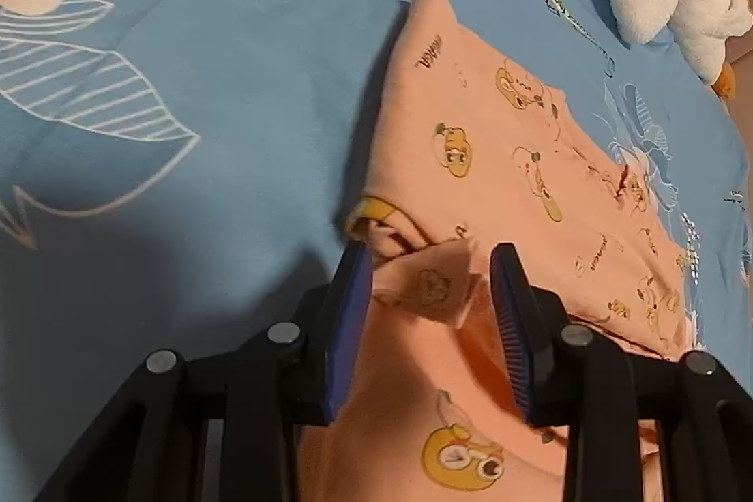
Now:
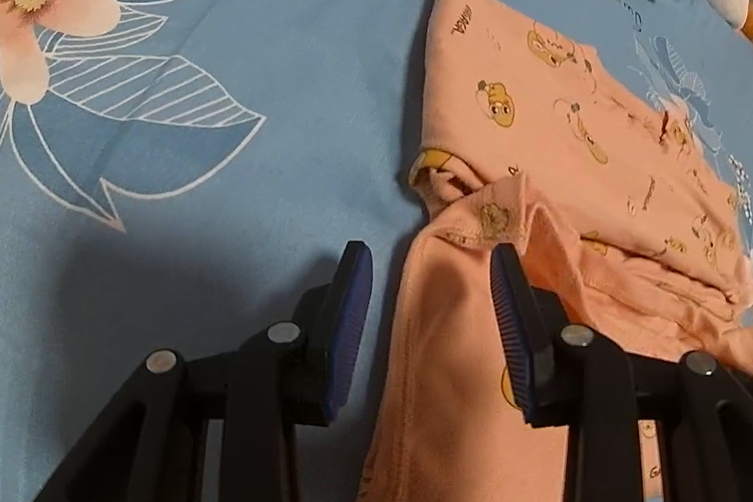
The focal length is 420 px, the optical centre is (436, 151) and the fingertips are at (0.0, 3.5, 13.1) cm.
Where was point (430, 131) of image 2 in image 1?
[375, 177]
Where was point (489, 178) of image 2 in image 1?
[433, 238]
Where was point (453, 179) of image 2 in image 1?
[395, 235]
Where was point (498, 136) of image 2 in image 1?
[450, 188]
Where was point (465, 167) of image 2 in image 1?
[409, 223]
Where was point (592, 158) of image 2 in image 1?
[546, 215]
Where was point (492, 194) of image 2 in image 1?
[433, 258]
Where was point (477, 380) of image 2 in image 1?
[396, 451]
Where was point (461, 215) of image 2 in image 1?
[397, 275]
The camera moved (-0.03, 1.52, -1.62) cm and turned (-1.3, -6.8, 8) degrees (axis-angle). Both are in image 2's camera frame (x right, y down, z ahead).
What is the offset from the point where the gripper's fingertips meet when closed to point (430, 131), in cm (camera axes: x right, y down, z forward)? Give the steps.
In image 1: (375, 177)
Lens distortion: small
Corrected for the turn = (375, 177) rotated by (1.3, 6.8, -8) degrees = (429, 172)
Disparity in y = 172 - 131 = 41 px
Pixels from centre = 172 - 151 = 21 px
Depth = (focal length · move down - pixels from centre · move ahead) / disparity = (420 · 1.52 - 21 · (-1.62)) / 41 = (638.4 - (-34.02)) / 41 = 672.42 / 41 = 16.4 cm
Right of the camera = (x - centre x) · depth / focal length = (430 - 436) · 16.4 / 420 = -0.2 cm
Down from the camera = (y - centre y) · depth / focal length = (131 - 151) · 16.4 / 420 = -0.8 cm
From the fingertips = (right, down, depth) - fingertips = (-0.2, -0.8, 16.4) - (0.0, 3.5, 13.1) = (-0.2, -4.3, 3.3) cm
Between the fingers? no
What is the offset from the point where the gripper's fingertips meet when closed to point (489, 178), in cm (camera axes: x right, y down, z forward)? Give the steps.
In image 1: (433, 238)
Lens distortion: small
Corrected for the turn = (433, 238) rotated by (1.3, 6.8, -8) degrees = (494, 225)
Disparity in y = 225 - 178 = 47 px
Pixels from centre = 225 - 151 = 74 px
Depth = (focal length · move down - pixels from centre · move ahead) / disparity = (420 · 1.52 - 74 · (-1.62)) / 47 = (638.4 - (-119.88)) / 47 = 758.28 / 47 = 16.1 cm
Right of the camera = (x - centre x) · depth / focal length = (489 - 436) · 16.1 / 420 = 2.0 cm
Down from the camera = (y - centre y) · depth / focal length = (178 - 151) · 16.1 / 420 = 1.0 cm
From the fingertips = (right, down, depth) - fingertips = (2.0, 1.0, 16.1) - (0.0, 3.5, 13.1) = (2.0, -2.5, 3.0) cm
Between the fingers? no
